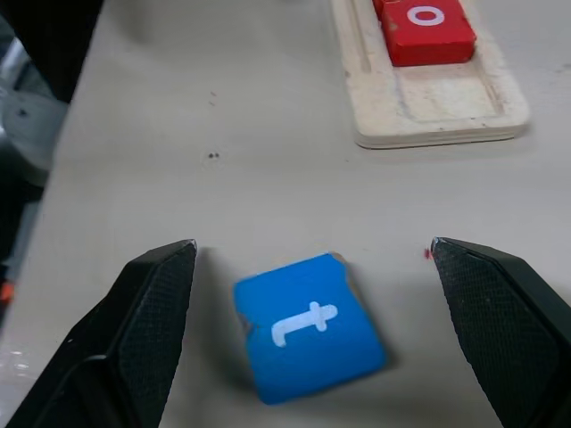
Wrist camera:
Operator: Checking: how far is the spot at (37, 293) from my camera right now (centimetres)?
Robot: 10.1
Operator: The spot at (268, 281) is how far from the camera (centimetres)?
Robot: 8.9
Operator: Note to self: check how much farther the spot at (317, 302) is from the camera than the spot at (103, 310). Measure in centimetres.
Robot: 2.1
Operator: In this photo, does the spot at (343, 14) lie less than 30 cm from the point the shot was taken from?
Robot: Yes
Operator: The spot at (103, 310) from the spot at (175, 250), distance (centimetres)?
Robot: 2.6
Operator: I need the actual distance from the spot at (37, 293) to the spot at (268, 281), not the on-screen one. Measure in centimetres.
Robot: 6.8
